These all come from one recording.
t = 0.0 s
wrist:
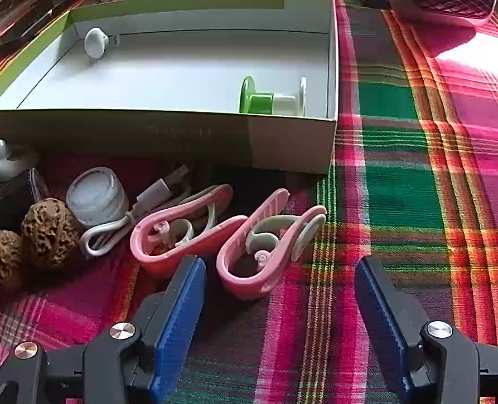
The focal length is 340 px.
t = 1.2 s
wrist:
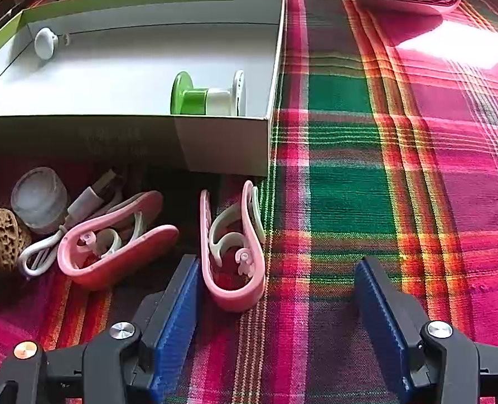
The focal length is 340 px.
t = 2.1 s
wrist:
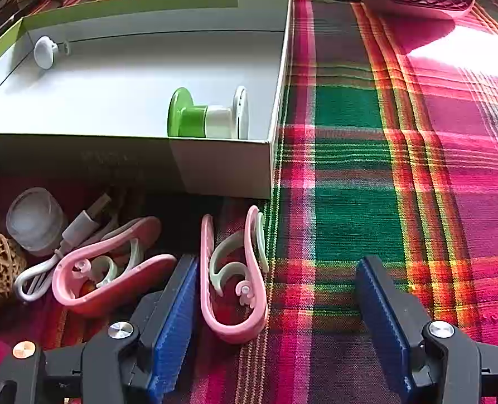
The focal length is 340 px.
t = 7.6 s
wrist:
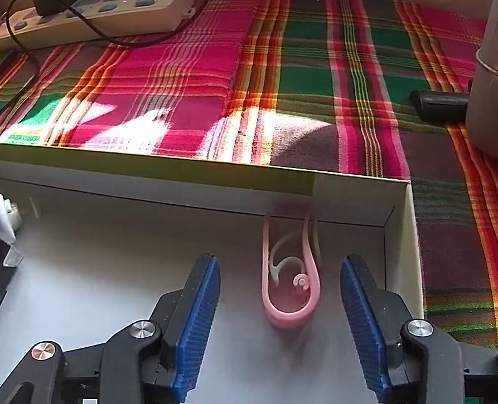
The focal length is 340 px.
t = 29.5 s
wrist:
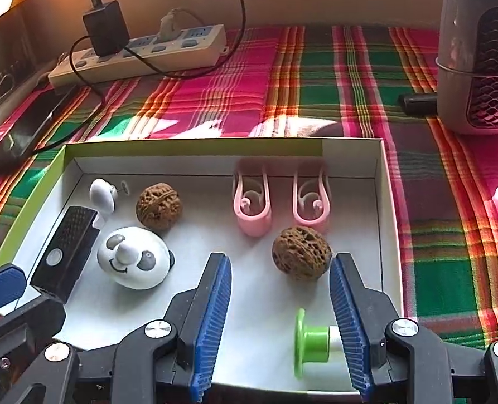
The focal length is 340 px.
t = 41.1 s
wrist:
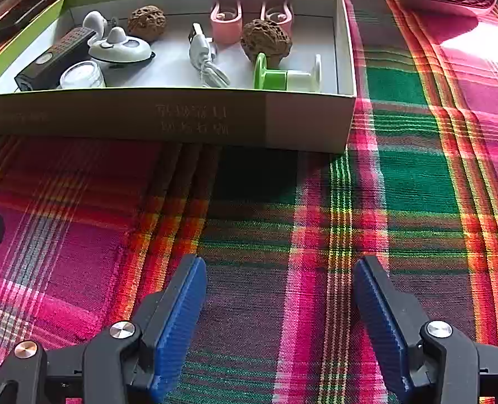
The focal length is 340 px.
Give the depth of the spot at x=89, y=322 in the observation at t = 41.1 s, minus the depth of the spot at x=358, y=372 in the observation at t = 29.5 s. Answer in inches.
1.8
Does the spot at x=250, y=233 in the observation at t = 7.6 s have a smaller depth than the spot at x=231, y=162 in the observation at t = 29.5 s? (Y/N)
Y
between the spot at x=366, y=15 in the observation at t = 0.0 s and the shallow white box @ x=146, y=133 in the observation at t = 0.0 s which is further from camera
spot at x=366, y=15 in the observation at t = 0.0 s
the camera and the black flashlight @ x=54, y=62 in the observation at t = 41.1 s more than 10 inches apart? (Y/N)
N
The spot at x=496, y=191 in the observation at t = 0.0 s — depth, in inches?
5.8
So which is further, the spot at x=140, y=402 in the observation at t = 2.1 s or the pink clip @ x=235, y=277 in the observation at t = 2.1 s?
pink clip @ x=235, y=277 in the observation at t = 2.1 s
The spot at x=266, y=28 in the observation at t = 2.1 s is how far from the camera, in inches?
8.7
